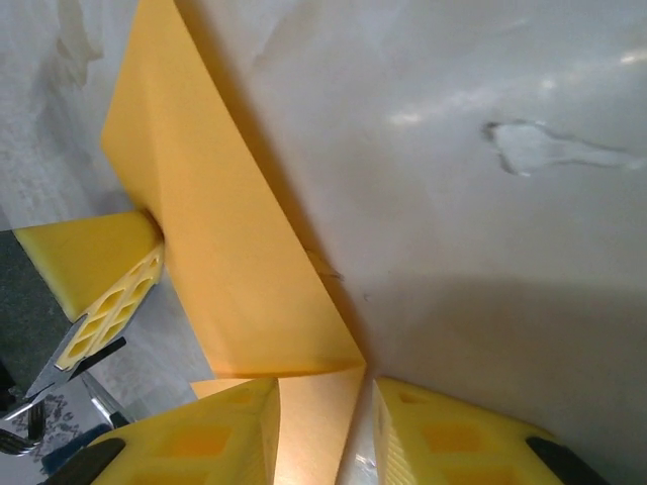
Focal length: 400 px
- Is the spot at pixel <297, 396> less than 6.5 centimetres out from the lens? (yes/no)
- no
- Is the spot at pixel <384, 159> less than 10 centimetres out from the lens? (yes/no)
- yes
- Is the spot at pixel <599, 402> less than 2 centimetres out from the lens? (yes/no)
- no
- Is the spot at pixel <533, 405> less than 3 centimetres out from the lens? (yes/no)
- no
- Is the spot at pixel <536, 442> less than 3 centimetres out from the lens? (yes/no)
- no
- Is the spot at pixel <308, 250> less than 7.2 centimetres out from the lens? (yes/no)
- no
